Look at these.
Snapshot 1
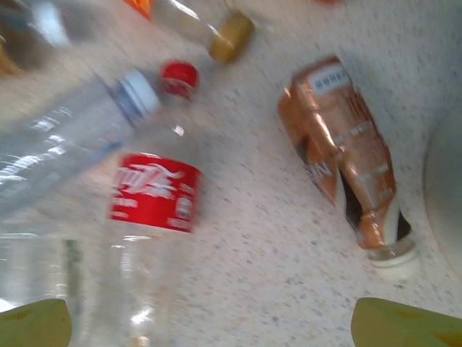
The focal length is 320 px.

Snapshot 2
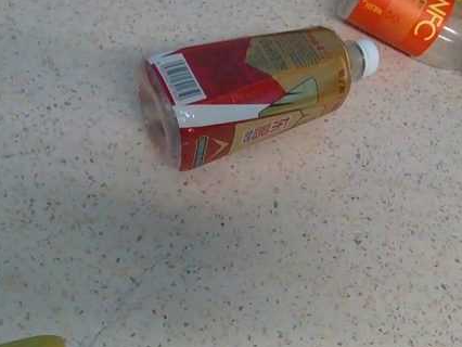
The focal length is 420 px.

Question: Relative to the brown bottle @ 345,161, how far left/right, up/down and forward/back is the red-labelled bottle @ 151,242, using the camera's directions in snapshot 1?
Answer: 13.9cm left; 6.1cm down; 4.9cm forward.

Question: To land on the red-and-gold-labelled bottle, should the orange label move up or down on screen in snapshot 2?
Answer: Down.

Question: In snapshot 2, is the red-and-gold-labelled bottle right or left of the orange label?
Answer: Left.

